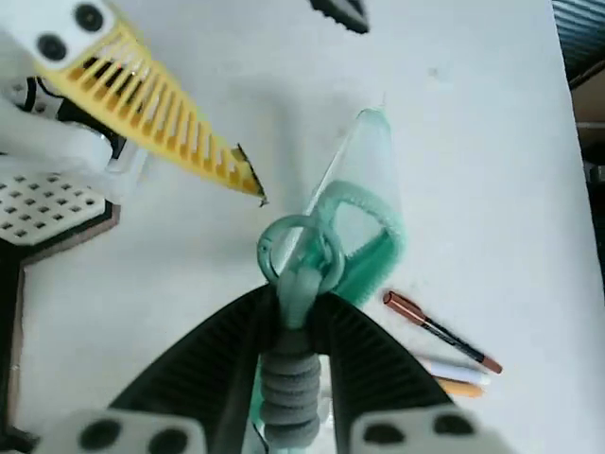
> Find which of the spot at pixel x=367, y=430 and the spot at pixel x=43, y=323 lies farther from the camera.
A: the spot at pixel x=43, y=323
B: the spot at pixel x=367, y=430
A
> Find which of the spot at pixel x=309, y=318 and the spot at pixel x=256, y=205 lies farther from the camera.
A: the spot at pixel x=309, y=318
B: the spot at pixel x=256, y=205
B
> Find which of the spot at pixel x=250, y=378 and the spot at pixel x=292, y=384 lies farther from the camera.
A: the spot at pixel x=292, y=384
B: the spot at pixel x=250, y=378
A
> How far from the camera would you say the spot at pixel x=357, y=345 is?
A: 16 cm
B: 7 cm
C: 11 cm
C
> Q: distance between the spot at pixel x=256, y=205 and the spot at pixel x=367, y=430?
A: 27 cm
B: 16 cm
A
> Can you measure the spot at pixel x=250, y=378 to the spot at pixel x=292, y=384?
A: 2 cm
B: 3 cm
B
